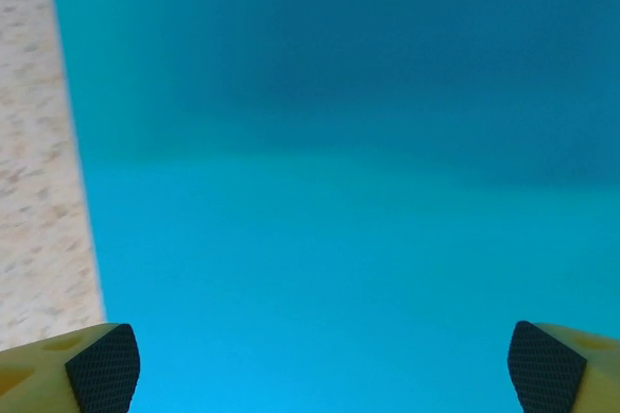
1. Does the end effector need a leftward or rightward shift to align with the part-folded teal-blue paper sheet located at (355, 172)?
right
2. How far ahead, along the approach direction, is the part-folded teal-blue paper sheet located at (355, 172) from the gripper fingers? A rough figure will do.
6 centimeters
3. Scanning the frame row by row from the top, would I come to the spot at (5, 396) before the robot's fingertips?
no
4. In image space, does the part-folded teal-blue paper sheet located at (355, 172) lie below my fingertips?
no
